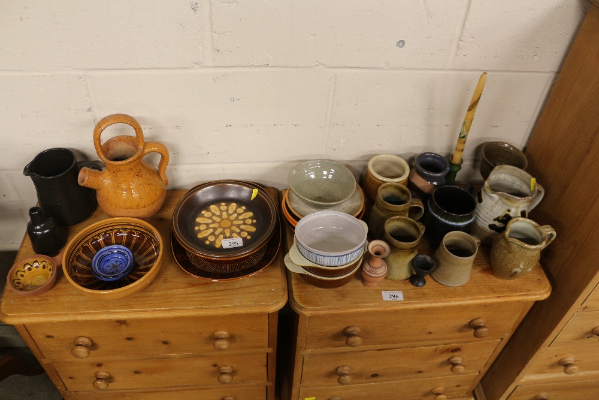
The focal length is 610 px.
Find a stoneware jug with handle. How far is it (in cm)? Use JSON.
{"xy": [127, 171], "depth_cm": 135.6}
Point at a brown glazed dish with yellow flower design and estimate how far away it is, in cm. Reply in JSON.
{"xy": [224, 220], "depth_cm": 145.3}
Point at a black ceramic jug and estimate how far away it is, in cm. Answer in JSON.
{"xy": [61, 186], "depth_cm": 136.8}
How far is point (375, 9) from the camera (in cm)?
130.3
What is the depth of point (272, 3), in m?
1.275
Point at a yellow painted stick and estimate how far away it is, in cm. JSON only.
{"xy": [468, 120], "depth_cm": 141.6}
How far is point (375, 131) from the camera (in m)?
1.495
